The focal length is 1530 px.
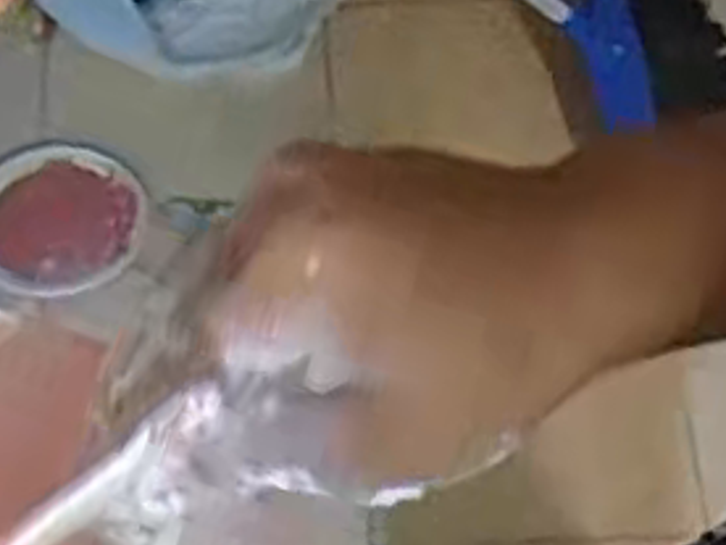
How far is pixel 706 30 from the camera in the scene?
1.55 m

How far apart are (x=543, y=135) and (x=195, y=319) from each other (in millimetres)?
1388

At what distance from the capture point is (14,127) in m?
1.62

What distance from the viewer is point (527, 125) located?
1.66 metres

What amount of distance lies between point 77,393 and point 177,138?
1.26 metres

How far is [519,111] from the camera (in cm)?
164.9

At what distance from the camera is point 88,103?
164.9cm

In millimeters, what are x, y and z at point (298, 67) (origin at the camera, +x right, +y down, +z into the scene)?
(-67, -212, 1583)

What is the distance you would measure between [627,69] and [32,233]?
1.942 feet

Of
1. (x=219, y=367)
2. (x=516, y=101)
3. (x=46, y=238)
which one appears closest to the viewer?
(x=219, y=367)

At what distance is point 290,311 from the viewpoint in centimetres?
32.3

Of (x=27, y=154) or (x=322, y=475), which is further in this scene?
(x=27, y=154)

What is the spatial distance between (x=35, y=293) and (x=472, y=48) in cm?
53.1

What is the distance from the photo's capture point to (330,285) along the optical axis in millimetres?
321

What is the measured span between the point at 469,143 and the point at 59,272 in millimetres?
481

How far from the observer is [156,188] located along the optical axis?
1.55m

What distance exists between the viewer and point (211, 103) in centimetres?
164.3

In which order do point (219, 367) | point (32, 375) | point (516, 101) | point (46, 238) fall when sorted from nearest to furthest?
1. point (219, 367)
2. point (32, 375)
3. point (46, 238)
4. point (516, 101)

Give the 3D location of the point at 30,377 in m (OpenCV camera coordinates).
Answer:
(-0.098, 0.031, 0.445)

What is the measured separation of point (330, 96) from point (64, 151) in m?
0.30

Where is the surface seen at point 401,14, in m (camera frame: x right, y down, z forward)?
(0.039, -0.269, 1.604)

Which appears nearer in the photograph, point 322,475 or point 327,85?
point 322,475

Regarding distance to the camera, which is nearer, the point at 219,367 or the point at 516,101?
the point at 219,367
